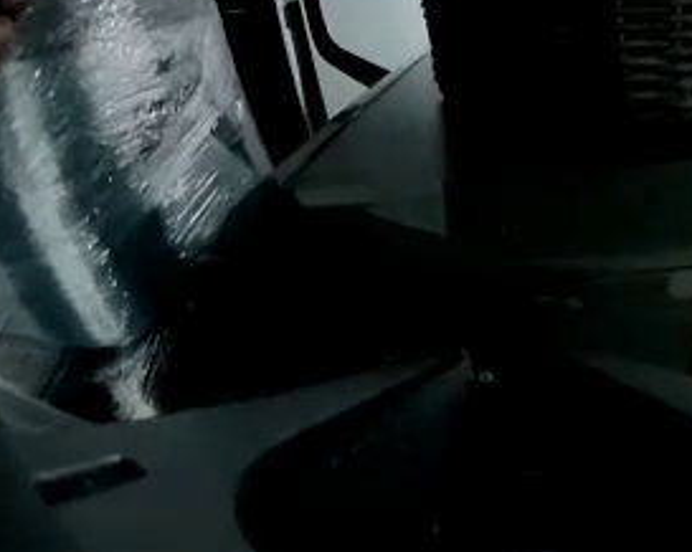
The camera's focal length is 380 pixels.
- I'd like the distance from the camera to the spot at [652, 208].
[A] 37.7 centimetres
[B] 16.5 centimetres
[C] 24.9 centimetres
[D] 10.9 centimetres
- [D]
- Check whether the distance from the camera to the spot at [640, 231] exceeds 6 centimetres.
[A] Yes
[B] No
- [A]
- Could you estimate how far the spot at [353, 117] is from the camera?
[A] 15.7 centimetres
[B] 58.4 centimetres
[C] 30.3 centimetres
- [C]
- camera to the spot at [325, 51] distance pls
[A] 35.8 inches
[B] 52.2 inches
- [A]
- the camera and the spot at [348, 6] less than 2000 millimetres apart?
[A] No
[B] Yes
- [B]
